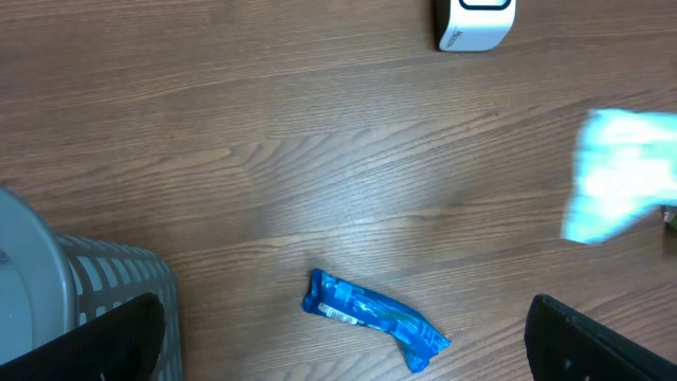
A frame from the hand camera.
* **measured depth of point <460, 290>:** 45.4 centimeters.
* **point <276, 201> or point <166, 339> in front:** Point <166, 339>.
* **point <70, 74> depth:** 43.8 centimeters.
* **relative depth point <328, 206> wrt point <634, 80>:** -7.6 centimeters.
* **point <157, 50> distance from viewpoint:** 45.4 centimeters.
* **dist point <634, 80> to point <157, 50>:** 70.3 centimeters.
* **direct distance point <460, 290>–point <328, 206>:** 20.7 centimeters.
